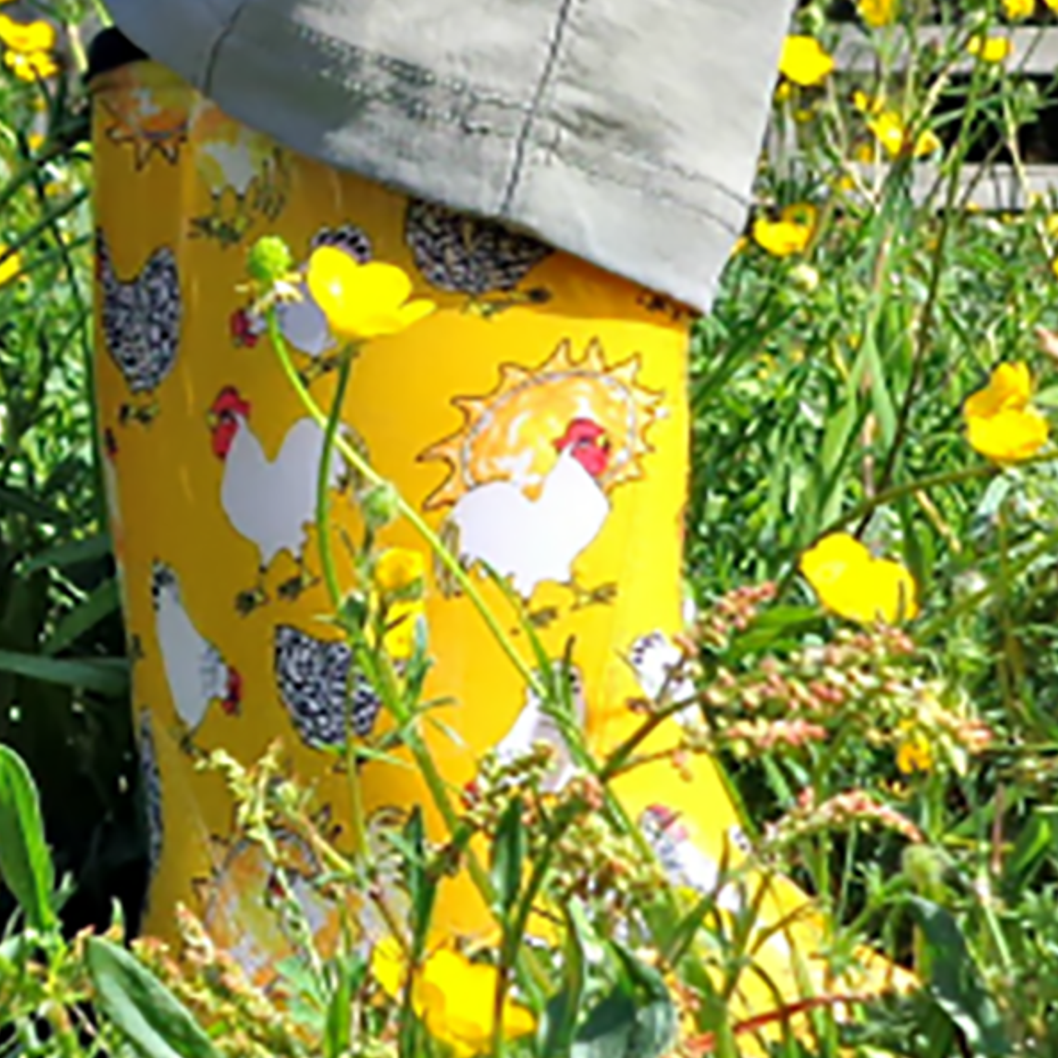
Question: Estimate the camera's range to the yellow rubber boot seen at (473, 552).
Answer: From the viewpoint of this photo, the yellow rubber boot seen at (473, 552) is 95.0 centimetres away.

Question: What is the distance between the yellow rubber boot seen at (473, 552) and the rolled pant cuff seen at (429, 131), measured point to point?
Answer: distance from the yellow rubber boot seen at (473, 552) to the rolled pant cuff seen at (429, 131) is roughly 9.8 centimetres

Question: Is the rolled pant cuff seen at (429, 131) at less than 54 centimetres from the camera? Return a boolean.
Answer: false

